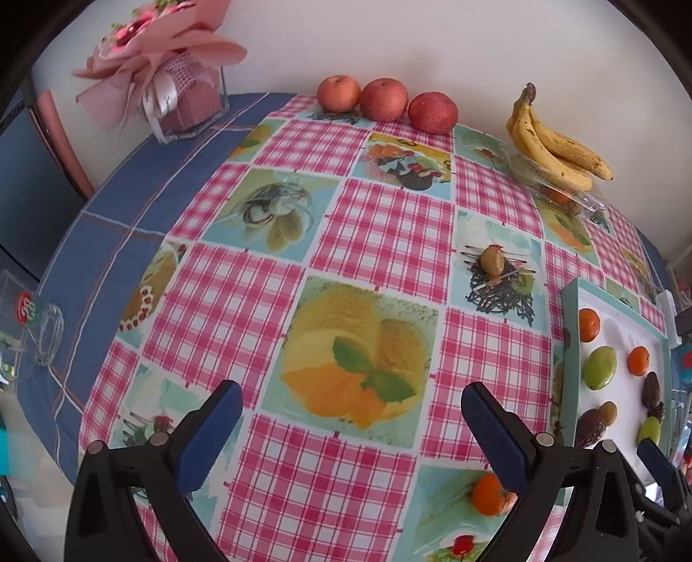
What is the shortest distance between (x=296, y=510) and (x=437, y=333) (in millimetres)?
173

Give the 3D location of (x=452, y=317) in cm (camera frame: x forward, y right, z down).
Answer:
(21.3, 8.6, 1.1)

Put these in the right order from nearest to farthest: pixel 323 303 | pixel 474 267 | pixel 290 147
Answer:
1. pixel 323 303
2. pixel 474 267
3. pixel 290 147

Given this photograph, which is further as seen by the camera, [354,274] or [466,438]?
[354,274]

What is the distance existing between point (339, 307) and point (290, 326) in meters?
0.041

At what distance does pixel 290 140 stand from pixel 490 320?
0.322 metres

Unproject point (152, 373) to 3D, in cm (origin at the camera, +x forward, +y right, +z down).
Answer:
(17.5, -16.9, 5.9)

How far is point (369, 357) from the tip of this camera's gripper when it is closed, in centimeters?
6.7

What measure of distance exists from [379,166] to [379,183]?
0.031 meters

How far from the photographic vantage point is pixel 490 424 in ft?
0.256

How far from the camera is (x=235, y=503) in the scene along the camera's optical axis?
0.450ft

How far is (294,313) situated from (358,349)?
5.8 cm

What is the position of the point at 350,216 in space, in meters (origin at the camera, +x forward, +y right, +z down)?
(0.250, 0.000, -0.086)

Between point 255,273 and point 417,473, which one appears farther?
point 255,273

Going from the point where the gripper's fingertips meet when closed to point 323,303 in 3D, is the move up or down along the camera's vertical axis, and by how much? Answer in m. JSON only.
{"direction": "up", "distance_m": 0.035}

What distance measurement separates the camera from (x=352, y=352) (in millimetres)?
197

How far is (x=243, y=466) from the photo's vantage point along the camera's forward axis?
0.503 ft

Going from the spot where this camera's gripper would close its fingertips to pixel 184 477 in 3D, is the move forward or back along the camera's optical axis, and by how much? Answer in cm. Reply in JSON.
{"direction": "back", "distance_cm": 7.7}

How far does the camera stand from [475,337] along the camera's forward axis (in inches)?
8.12

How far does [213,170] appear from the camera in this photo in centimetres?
27.9

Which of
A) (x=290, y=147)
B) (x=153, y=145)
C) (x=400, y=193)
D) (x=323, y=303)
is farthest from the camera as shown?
(x=153, y=145)

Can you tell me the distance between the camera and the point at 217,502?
0.442ft

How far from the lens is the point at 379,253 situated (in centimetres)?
23.5

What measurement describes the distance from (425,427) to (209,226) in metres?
0.272

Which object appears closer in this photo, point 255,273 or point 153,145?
point 255,273

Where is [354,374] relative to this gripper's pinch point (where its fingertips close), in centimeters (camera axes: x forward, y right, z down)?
(5.9, 0.3, 1.6)

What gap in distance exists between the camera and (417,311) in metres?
0.213
